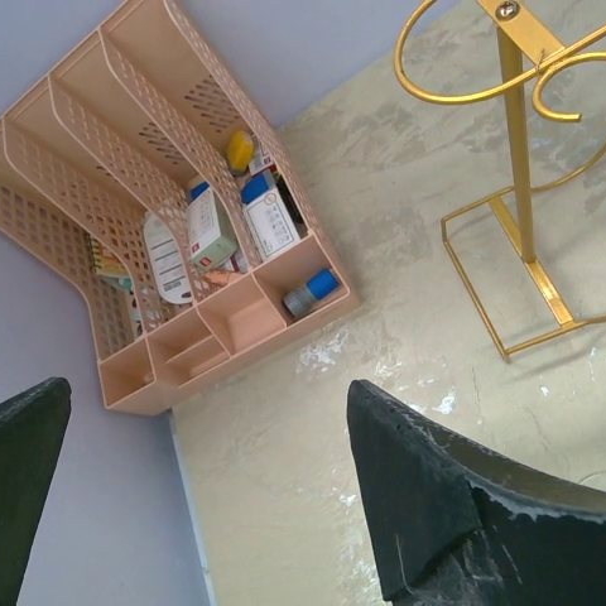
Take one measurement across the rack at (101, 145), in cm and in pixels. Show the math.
Physical size ~ 41.4 cm
Opposite edges: (54, 69), (253, 361)
Size in the image = sqrt((253 - 54)**2 + (361 - 69)**2) = 353 px
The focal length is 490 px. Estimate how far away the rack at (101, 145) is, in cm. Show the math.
Depth = focal length * physical size / size in the image = 490 * 41.4 / 353 = 57.5 cm
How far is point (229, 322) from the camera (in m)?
0.63
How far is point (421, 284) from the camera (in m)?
0.54
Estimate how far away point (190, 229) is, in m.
0.67
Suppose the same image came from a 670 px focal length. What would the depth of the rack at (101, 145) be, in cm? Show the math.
Depth = focal length * physical size / size in the image = 670 * 41.4 / 353 = 78.6 cm
